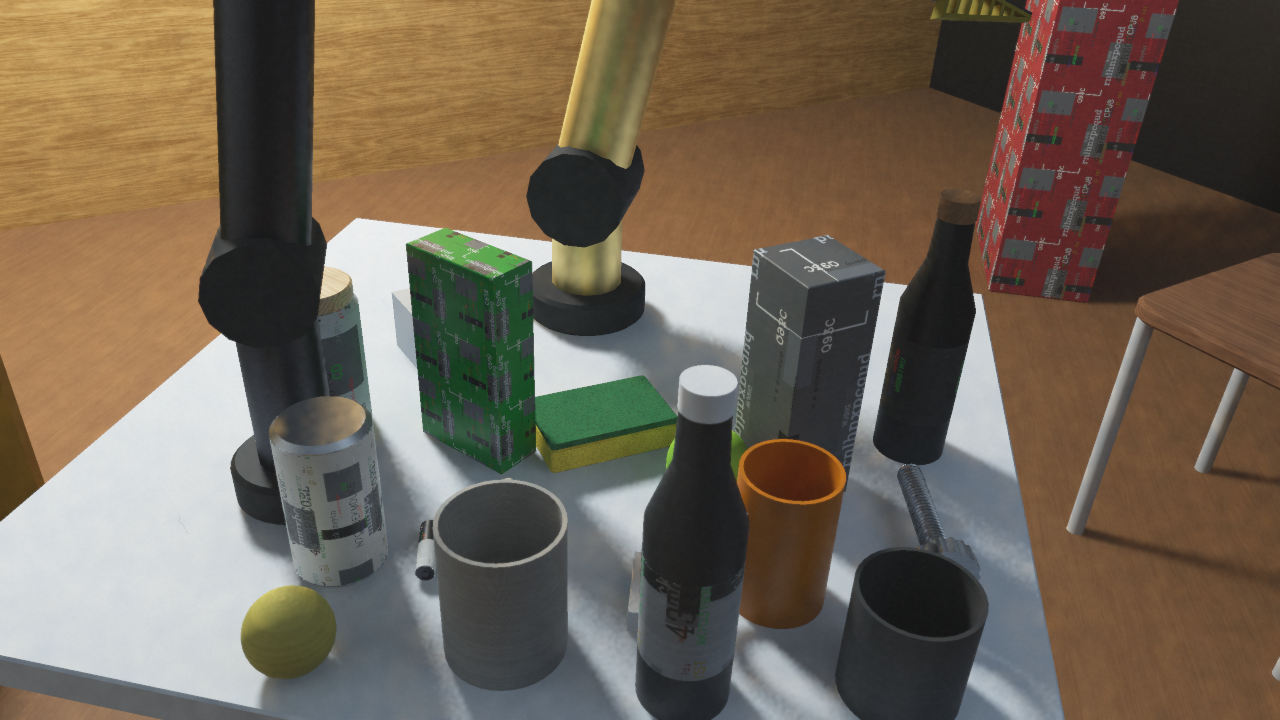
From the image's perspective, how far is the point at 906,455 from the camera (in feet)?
2.76

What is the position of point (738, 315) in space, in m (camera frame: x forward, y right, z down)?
(1.062, 0.105, -0.048)

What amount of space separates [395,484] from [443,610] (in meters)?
0.20

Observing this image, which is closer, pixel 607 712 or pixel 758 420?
pixel 607 712

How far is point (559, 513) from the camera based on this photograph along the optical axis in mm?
622

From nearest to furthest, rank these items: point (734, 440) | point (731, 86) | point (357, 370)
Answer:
point (734, 440)
point (357, 370)
point (731, 86)

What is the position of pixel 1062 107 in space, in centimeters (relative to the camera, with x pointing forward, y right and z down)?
(233.0, 99.0, -59.2)

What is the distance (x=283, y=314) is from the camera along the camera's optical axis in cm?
66.6

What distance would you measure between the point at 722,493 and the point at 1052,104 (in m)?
2.13

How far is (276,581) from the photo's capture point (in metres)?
0.70

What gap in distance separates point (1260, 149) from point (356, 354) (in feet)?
10.75

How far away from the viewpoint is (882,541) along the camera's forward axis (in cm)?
75.9

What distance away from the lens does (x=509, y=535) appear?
661 millimetres

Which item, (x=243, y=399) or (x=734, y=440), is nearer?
(x=734, y=440)

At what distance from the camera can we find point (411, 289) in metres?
0.79

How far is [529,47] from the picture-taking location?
3.23m

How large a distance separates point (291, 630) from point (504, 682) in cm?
13.3

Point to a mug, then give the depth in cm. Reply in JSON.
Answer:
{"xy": [788, 530], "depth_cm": 63.3}
